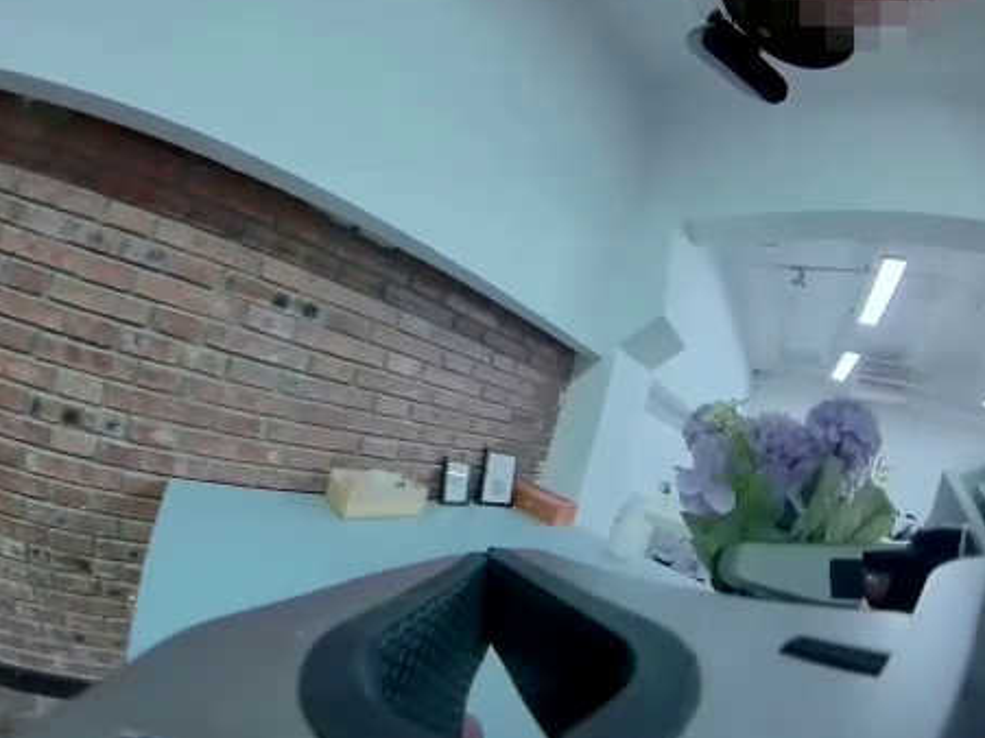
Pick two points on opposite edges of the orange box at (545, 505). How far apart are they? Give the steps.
Real size ≈ 23.2 cm
Edge pixels: (516, 491), (572, 519)
Size in the image = √((572 - 516)² + (519 - 491)²) = 63 px
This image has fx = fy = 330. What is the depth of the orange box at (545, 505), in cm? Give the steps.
Depth = focal length × real size / size in the image = 330 × 23.2 / 63 = 121.5 cm
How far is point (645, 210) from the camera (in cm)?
133.1
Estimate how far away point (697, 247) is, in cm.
146.8
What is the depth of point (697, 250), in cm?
147.3
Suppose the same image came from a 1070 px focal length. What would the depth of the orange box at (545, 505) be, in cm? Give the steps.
Depth = focal length × real size / size in the image = 1070 × 23.2 / 63 = 394.0 cm
